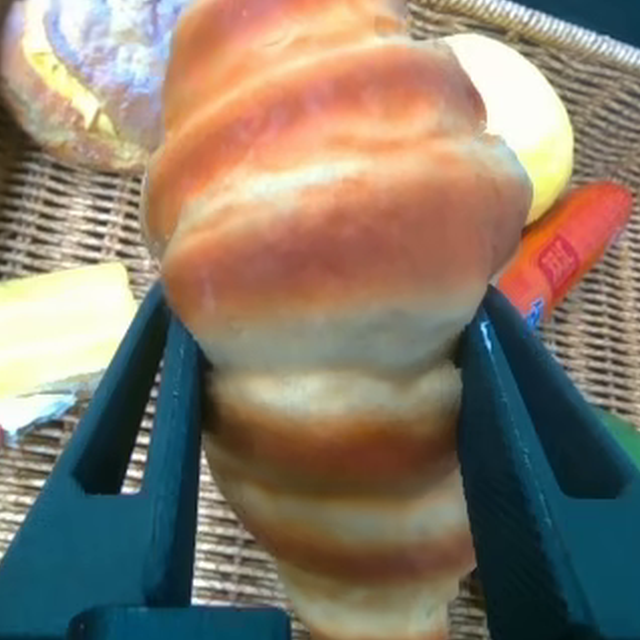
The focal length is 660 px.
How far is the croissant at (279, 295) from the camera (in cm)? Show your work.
Actual size ≈ 4.5 cm
Edges: (163, 278), (465, 324)
Size in the image = √((465 − 163)² + (324 − 278)²) = 305 px
Depth = focal length × actual size / size in the image = 660 × 4.5 / 305 = 9.7 cm
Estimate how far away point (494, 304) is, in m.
0.102
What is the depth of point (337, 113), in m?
0.091
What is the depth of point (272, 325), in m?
0.090
